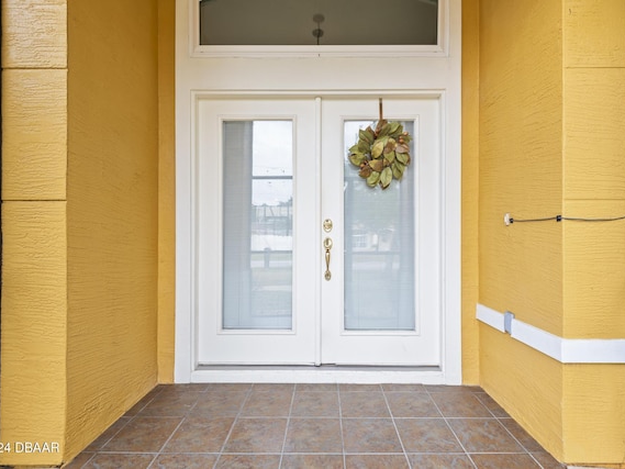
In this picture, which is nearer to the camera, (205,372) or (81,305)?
(81,305)

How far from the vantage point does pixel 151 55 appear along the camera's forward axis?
222cm

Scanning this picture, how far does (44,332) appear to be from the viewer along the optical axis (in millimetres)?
1518

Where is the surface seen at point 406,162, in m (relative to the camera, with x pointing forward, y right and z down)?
(2.28, 0.58, -0.45)

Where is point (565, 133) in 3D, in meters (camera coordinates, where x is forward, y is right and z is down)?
(1.48, 1.02, -0.41)

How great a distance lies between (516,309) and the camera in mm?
1811

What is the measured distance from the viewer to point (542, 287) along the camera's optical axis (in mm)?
1606

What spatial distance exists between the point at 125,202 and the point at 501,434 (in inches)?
84.6

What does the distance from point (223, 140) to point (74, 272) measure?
1.19 metres

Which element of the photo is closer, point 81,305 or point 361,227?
point 81,305

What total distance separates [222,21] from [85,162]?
1.31 m

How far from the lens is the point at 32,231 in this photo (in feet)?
4.95

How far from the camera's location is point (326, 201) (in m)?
2.34

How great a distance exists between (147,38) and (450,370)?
2.64m

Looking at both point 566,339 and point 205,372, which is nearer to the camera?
point 566,339

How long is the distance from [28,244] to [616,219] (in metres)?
2.33

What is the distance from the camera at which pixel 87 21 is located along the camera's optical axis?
5.44 ft

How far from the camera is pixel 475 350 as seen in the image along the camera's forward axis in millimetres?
2224

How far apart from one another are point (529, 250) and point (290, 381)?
4.97ft

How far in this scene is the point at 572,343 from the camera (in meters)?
1.46

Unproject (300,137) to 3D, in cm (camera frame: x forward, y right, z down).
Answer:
(235, -7, -61)
